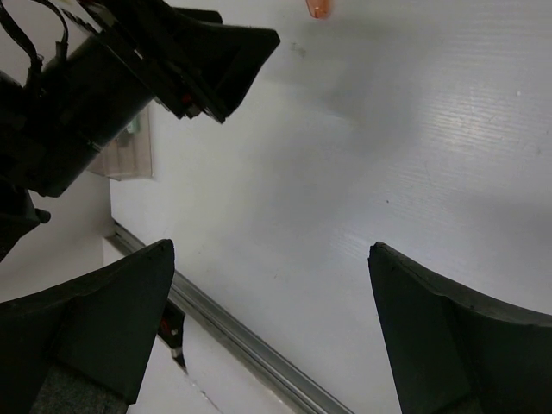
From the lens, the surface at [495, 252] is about 261 millimeters away.
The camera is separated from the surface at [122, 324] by 102 millimeters.
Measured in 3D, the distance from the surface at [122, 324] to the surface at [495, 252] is 266 millimeters.
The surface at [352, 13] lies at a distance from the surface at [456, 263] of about 242 millimeters.
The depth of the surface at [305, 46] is 352 millimeters.
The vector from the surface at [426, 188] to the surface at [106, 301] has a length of 265 millimeters.
